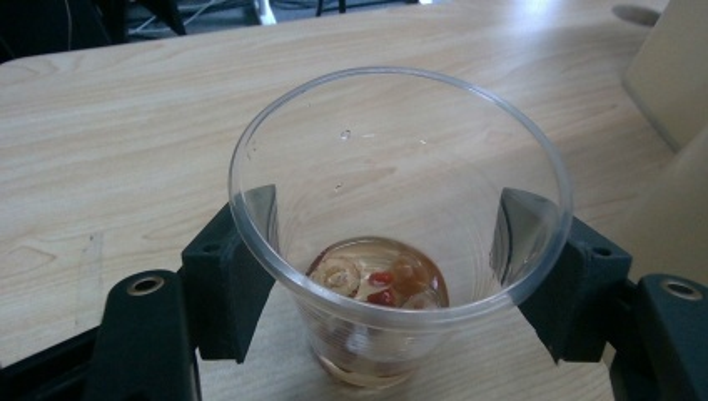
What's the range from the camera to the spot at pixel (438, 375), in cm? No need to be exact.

14

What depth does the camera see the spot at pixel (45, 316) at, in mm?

149

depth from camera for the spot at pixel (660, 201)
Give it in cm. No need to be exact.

13

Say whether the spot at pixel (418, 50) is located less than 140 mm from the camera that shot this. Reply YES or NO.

NO

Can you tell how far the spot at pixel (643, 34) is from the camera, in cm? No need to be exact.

32

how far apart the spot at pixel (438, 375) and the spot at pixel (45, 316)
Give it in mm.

162

